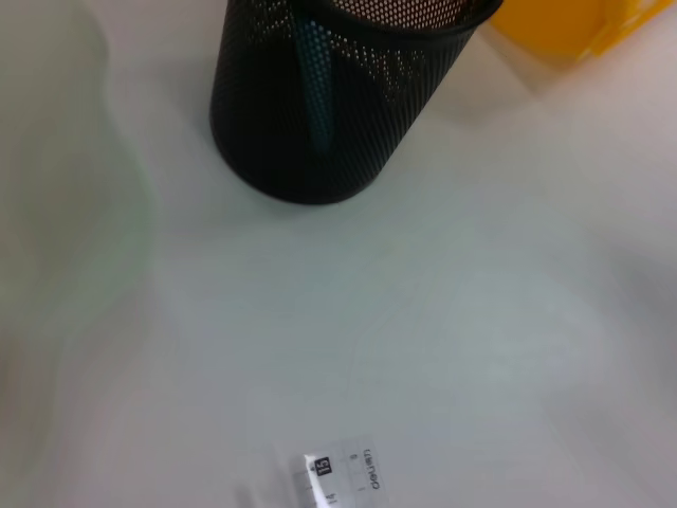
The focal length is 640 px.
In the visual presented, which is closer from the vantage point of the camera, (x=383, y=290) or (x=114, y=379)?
(x=114, y=379)

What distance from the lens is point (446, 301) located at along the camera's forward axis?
26.4 cm

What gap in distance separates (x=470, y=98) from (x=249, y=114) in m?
0.128

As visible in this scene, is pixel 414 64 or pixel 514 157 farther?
pixel 514 157

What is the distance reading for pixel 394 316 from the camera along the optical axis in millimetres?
255

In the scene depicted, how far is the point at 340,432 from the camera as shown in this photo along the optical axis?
9.14 inches

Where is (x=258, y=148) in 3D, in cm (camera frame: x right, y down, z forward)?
(-2.7, -4.0, 24.1)

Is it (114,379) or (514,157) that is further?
(514,157)

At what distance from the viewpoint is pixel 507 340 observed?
0.265 meters

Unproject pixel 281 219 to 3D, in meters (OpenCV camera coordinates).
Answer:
(-0.020, -0.015, 0.259)

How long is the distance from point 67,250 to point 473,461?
16.7cm

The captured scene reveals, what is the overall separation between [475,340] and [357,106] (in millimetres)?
110

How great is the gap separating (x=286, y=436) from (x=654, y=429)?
0.505 feet

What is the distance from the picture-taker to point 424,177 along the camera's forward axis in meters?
0.286

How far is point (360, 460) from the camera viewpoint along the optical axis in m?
0.230

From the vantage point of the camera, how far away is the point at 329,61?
0.622 feet

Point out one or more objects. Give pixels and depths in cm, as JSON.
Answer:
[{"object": "bin", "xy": [565, 26], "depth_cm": 29.6}, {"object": "pen holder", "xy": [327, 118], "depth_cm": 21.6}]

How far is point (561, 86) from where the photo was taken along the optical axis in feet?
1.083
